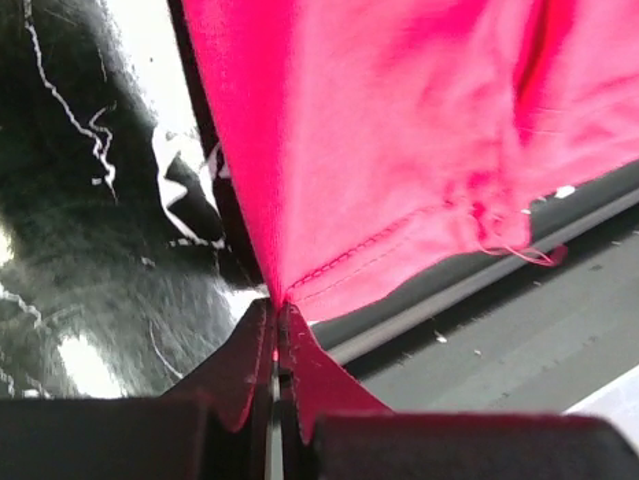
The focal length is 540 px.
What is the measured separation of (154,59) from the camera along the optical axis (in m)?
0.11

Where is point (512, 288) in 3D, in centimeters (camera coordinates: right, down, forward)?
(8.2, 2.1, 23.2)

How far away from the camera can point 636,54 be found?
0.581 feet

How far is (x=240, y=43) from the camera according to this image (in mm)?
113

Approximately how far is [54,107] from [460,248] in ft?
0.41

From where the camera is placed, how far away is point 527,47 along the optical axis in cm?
15.2

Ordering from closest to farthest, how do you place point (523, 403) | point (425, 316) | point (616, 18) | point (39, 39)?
point (39, 39)
point (616, 18)
point (425, 316)
point (523, 403)

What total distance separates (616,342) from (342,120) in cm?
24.2

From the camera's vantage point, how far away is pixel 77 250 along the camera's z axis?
0.414 feet

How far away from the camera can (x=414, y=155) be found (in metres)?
0.15

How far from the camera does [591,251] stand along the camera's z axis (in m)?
0.24

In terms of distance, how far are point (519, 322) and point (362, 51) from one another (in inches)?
6.31

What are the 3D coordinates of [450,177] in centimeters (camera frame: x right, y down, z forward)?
(3.8, -1.8, 15.9)

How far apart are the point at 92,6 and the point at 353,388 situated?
3.43 inches

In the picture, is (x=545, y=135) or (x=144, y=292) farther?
(x=545, y=135)

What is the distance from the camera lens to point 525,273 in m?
0.23

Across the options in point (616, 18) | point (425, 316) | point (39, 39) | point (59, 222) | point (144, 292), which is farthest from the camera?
point (425, 316)

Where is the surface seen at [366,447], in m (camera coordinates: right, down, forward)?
(0.003, 0.013, 0.032)

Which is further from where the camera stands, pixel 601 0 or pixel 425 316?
pixel 425 316

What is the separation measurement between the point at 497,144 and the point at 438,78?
32 millimetres

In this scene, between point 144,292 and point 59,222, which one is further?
point 144,292

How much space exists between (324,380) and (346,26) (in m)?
0.08

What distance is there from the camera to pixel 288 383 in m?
0.09
